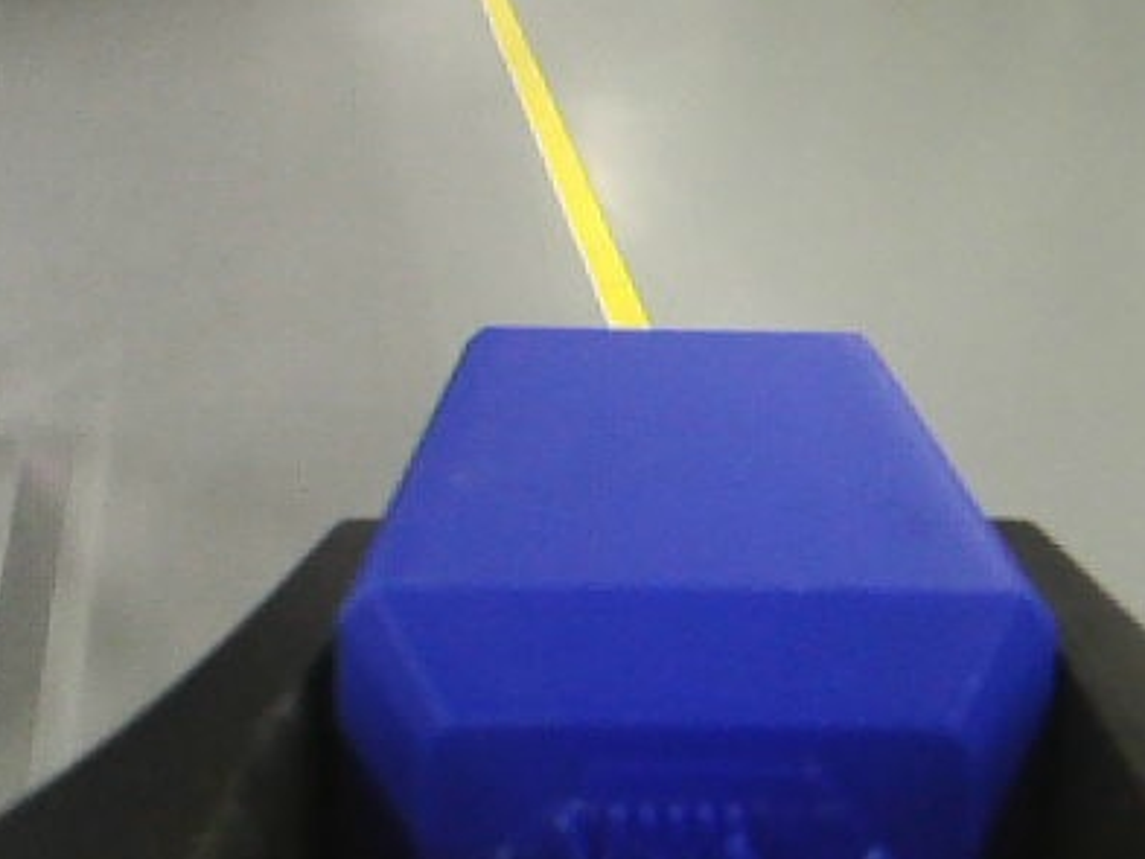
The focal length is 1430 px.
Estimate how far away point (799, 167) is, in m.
2.278
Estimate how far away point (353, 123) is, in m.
2.408
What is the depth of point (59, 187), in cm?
221.8
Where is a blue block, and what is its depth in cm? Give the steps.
Pixel: (691, 624)
Edge pixels: (341, 684), (1045, 610)
Apparent size = sqrt((1045 - 341)^2 + (684 - 610)^2) = 708 px
Real size: about 4.4 cm
Distance = focal length * real size / apparent size = 1430 * 4.4 / 708 = 8.9 cm
